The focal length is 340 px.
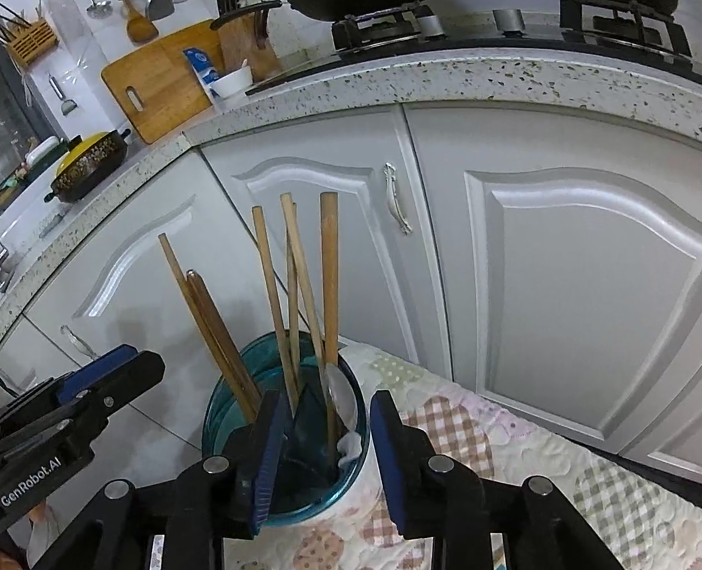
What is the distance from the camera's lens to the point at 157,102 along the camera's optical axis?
0.692 m

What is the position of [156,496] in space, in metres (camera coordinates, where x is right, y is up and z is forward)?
(-0.046, -0.050, 0.059)

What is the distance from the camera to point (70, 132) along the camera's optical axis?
695mm

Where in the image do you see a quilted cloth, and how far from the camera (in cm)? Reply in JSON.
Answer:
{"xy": [535, 452], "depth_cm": 22.9}

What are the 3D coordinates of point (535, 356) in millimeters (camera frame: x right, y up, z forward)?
(302, -109, 477)

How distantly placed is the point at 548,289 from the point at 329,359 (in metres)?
0.330

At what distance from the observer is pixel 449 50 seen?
10.72 inches

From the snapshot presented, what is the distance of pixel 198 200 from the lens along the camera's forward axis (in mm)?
617

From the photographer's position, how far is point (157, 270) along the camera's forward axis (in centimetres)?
57.3

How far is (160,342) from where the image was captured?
60.3 centimetres

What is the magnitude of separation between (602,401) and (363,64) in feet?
2.037

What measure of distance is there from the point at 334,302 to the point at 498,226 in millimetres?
275

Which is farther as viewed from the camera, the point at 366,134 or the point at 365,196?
the point at 365,196

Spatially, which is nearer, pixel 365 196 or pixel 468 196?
pixel 468 196

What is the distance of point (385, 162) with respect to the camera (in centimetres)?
39.1

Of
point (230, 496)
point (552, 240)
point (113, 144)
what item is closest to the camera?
point (230, 496)

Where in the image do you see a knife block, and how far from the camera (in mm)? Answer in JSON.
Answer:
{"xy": [245, 42], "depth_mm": 686}

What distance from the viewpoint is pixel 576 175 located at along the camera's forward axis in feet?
0.856

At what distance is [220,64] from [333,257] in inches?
37.37
